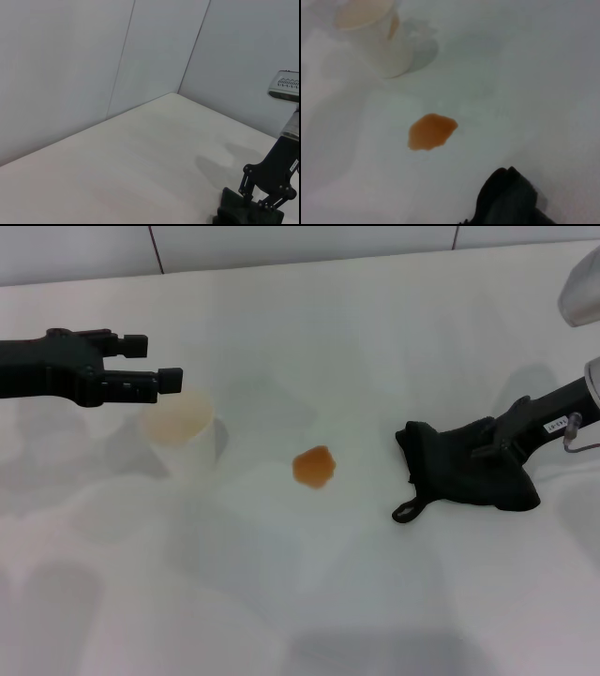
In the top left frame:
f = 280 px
Quick one: depth of the rag at 242,212?
(a) 25 cm (b) 79 cm (c) 14 cm (d) 44 cm
Answer: d
Quick one: depth of the point at 81,108?
(a) 96 cm (b) 17 cm (c) 55 cm (d) 31 cm
Answer: c
Quick one: depth of the point at 250,114?
(a) 86 cm (b) 177 cm (c) 123 cm (d) 60 cm
Answer: a
Quick one: depth of the point at 274,60?
(a) 17 cm (b) 79 cm (c) 169 cm (d) 37 cm
Answer: b
Quick one: depth of the point at 48,190?
(a) 67 cm (b) 41 cm
Answer: b
Quick one: depth of the point at 230,72?
(a) 86 cm (b) 53 cm
Answer: a
what depth is the point at 30,175 at
(a) 13 cm (b) 24 cm (c) 43 cm (d) 76 cm
Answer: c
